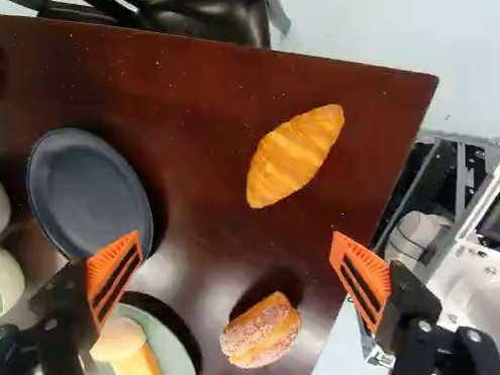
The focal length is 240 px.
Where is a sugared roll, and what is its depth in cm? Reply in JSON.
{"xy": [262, 332], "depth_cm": 30.3}
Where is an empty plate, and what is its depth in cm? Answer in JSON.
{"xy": [90, 190], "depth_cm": 39.0}
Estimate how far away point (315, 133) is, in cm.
23.8
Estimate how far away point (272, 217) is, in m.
0.313
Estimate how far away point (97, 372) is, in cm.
54.7
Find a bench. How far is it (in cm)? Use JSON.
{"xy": [186, 89], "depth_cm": 29.9}
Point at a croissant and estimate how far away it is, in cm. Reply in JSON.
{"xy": [294, 156], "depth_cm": 24.2}
